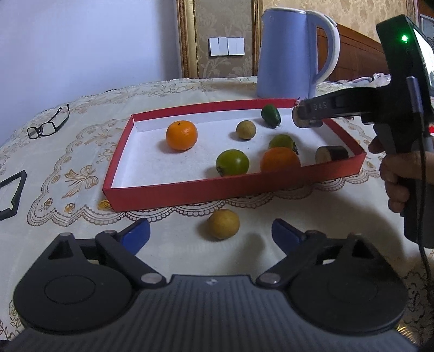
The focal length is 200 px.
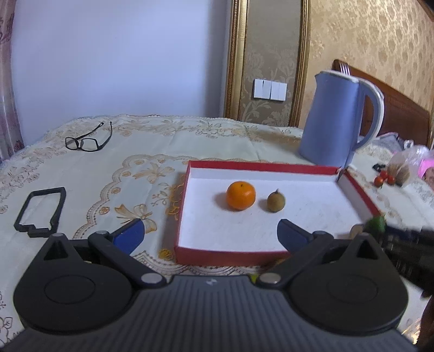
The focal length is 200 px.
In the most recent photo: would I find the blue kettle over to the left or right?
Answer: right
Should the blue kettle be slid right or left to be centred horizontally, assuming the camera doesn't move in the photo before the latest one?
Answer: left
